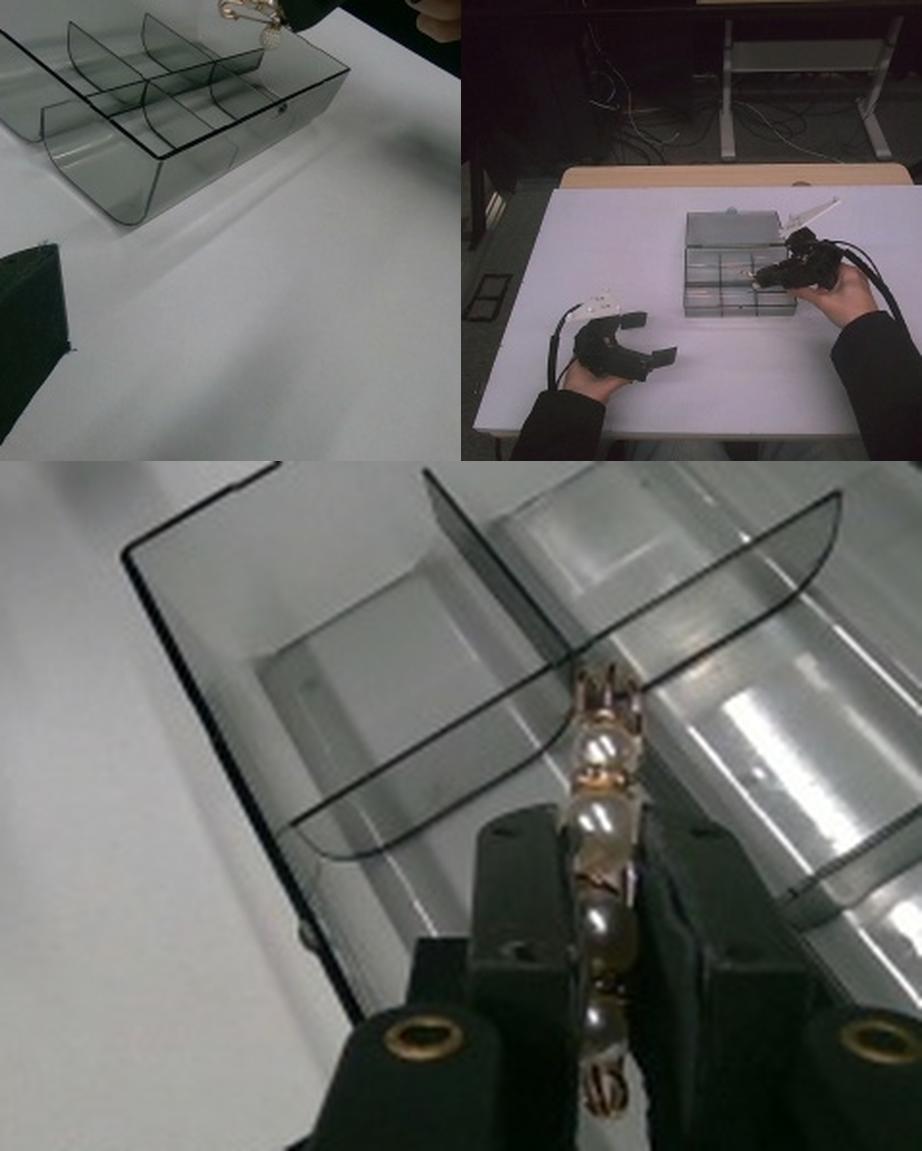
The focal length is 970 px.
(1) Give the depth of the surface at <531, 583> relative to the camera. In centimeters, please.
Solution: About 21.5 centimetres.
(2) Depth-wise, which is further back, the surface at <777, 1024> or the surface at <696, 694>?
Solution: The surface at <696, 694>.
(3) Estimate the distance that separates the surface at <300, 716> and the surface at <696, 694>. In centimeters, please.
Solution: About 8.5 centimetres.
(4) Am I right that the surface at <452, 561> is closer to the camera than the surface at <434, 1108>, or not?
Solution: No.
(5) Give me the depth of the surface at <300, 716>. In centimeters, please.
Solution: About 21.5 centimetres.
(6) What's the depth to the surface at <73, 956>, in centimeters?
Solution: About 20.3 centimetres.
(7) Please estimate how far the surface at <531, 583> lies from the surface at <777, 1024>. In centimeters, please.
Solution: About 15.8 centimetres.
